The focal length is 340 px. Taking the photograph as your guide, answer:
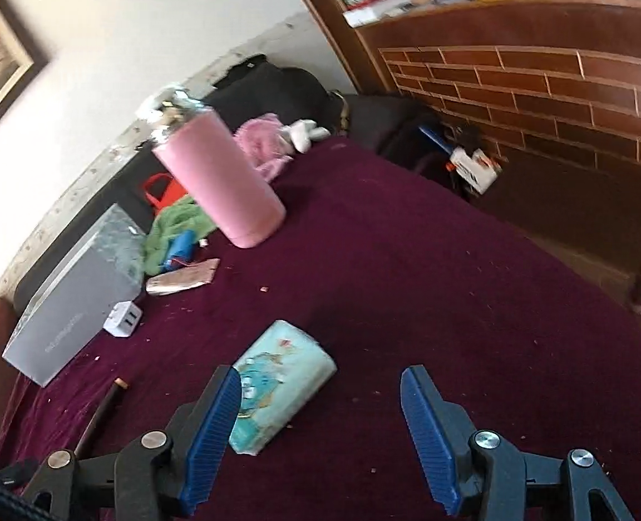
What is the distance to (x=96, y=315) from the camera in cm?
39.9

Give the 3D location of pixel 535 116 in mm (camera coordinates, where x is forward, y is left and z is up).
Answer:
(597, -465, 324)

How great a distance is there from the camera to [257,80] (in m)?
1.277

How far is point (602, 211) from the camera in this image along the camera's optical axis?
0.463 m

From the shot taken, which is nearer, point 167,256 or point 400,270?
point 400,270

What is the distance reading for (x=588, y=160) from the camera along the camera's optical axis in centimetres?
52.9

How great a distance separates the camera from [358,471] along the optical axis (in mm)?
142

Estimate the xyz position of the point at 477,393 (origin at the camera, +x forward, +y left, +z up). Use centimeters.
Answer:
(14.1, -7.4, -6.1)

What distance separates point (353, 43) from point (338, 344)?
144.8cm

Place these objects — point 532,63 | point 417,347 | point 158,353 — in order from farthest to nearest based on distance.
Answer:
point 532,63 > point 158,353 > point 417,347

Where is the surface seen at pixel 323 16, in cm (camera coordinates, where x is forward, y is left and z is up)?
(118.3, -1.4, 103.4)

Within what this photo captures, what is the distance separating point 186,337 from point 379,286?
7.38 inches

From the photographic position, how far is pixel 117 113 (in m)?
1.285

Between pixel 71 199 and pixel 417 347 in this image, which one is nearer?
pixel 417 347

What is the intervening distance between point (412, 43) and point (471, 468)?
40.22 inches

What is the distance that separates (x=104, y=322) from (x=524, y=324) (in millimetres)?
485

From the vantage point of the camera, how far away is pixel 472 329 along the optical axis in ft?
0.541

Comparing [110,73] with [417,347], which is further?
[110,73]

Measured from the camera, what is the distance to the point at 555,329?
0.454 feet

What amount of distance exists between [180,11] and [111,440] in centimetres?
165.8

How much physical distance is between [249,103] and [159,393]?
1.293 metres

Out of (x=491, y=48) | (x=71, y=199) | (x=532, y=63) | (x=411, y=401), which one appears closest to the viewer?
(x=411, y=401)

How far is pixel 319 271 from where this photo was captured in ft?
0.875
